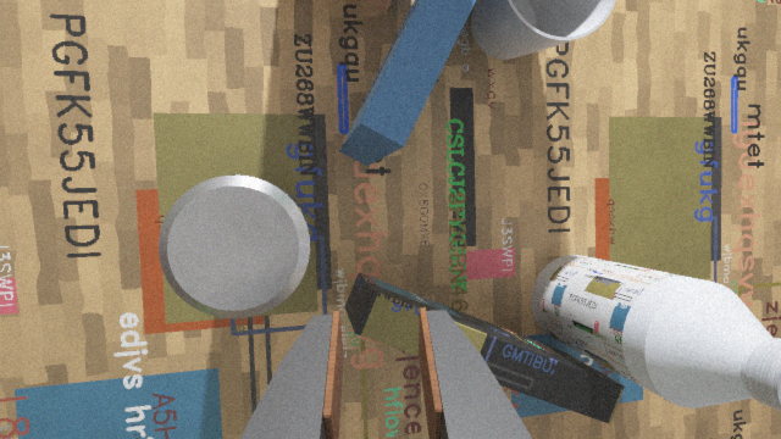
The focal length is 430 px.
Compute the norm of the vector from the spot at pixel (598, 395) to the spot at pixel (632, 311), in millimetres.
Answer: 72
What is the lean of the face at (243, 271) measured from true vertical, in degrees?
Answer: 90
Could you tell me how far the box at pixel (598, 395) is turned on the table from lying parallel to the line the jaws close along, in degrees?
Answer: 25
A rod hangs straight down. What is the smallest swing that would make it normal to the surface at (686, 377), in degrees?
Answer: 56
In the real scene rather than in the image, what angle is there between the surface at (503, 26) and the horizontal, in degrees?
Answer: 80
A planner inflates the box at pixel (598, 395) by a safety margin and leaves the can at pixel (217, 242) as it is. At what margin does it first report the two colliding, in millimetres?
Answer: 43
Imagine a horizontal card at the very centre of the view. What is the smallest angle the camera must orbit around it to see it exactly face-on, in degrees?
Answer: 12
